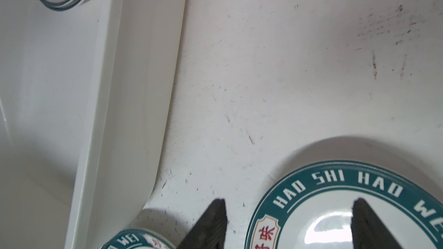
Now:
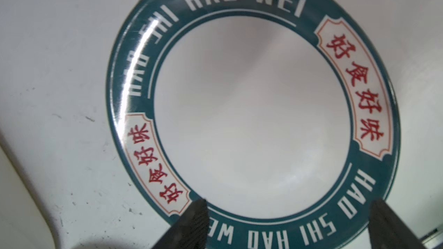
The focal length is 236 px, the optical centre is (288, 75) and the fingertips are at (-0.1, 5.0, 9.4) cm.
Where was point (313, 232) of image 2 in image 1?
out of view
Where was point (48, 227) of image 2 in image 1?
[154, 182]
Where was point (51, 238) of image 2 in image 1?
[151, 191]
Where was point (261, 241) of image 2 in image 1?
out of view
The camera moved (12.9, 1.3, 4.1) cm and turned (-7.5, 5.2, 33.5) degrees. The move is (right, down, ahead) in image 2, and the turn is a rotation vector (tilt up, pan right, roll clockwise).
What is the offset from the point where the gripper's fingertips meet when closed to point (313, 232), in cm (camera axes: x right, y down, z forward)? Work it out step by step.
Match in image 1: out of view, so can't triangulate
Depth by eye ≈ 15.7 cm
Right of the camera ≈ 1.7 cm
Down from the camera ≈ 9.8 cm
Offset = (right, down, depth) − fingertips = (1.7, 9.8, 15.7) − (-0.1, 5.0, 9.4) = (1.8, 4.8, 6.3) cm
Would closing now pinch that exact spot? no
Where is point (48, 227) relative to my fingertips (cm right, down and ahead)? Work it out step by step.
Match in image 1: (154, 182)
Lens distortion: small
With the camera's turn undone = (154, 182) rotated by (7.5, -5.2, -33.5) degrees = (208, 211)
Disparity in x = 208 − 48 = 160 px
Pixels from centre = 208 − 288 = -80 px
Depth = (focal length × move right − pixels from centre × move ahead) / disparity = (236 × 12.9 − (-80) × 4.1) / 160 = (3044.4 − (-328)) / 160 = 3372.4 / 160 = 21.1 cm
Right of the camera ≈ -21.7 cm
Down from the camera ≈ 12.7 cm
Offset = (right, down, depth) − fingertips = (-21.7, 12.7, 21.1) − (-0.1, 5.0, 9.4) = (-21.6, 7.7, 11.7) cm
Would closing now pinch that exact spot? no
